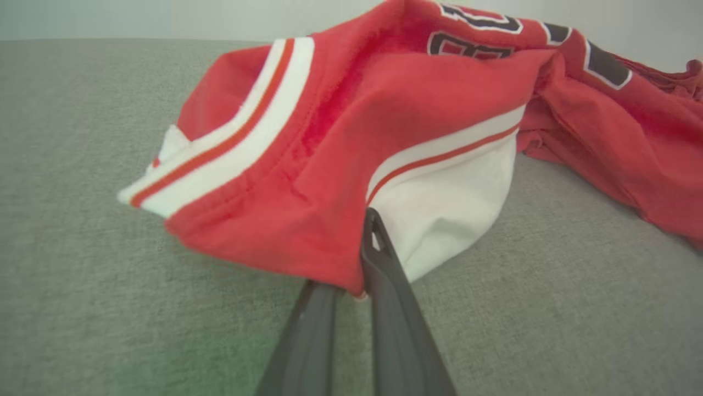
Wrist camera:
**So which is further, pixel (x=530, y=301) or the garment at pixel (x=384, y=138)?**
Pixel (x=530, y=301).

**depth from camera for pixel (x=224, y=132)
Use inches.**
Approx. 3.7 inches.

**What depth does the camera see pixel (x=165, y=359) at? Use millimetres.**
Approx. 92 millimetres.

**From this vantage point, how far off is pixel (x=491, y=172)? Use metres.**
Approx. 0.136 metres.

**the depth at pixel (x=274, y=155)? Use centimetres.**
Approx. 9.4 centimetres.

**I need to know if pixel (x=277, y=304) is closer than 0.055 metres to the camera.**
No.

